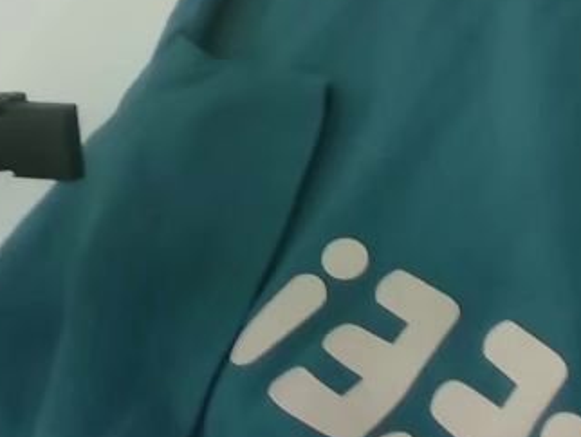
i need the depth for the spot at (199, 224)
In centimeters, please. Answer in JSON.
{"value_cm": 36.7}
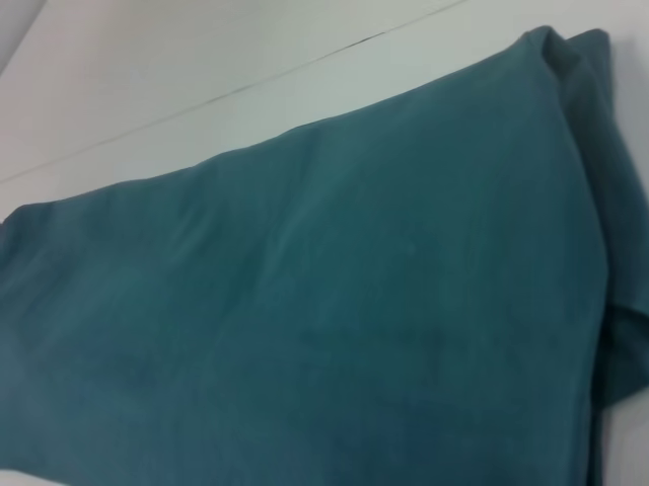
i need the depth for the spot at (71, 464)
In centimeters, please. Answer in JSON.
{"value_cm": 34.7}
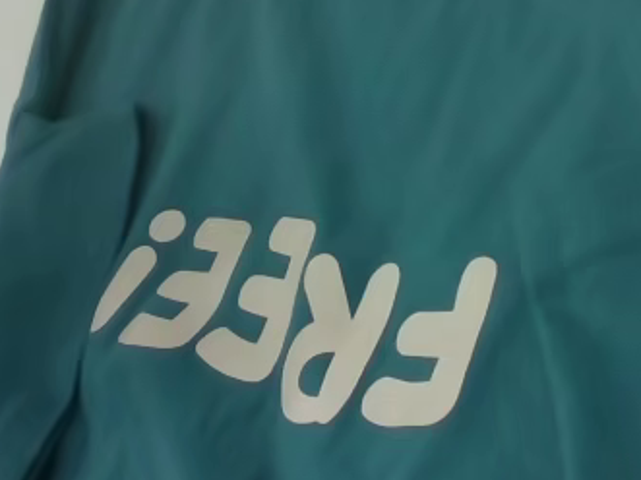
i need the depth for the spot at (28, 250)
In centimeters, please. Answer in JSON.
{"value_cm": 46.7}
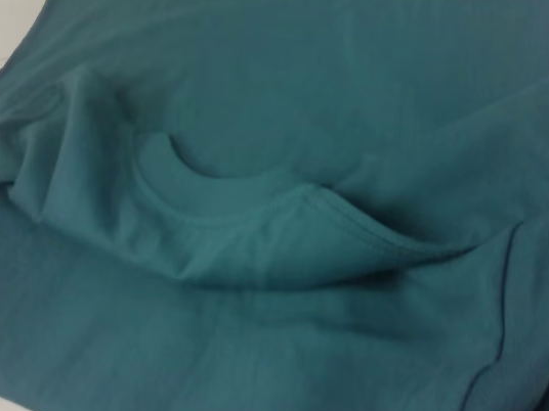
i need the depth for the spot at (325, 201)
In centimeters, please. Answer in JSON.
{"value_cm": 29.3}
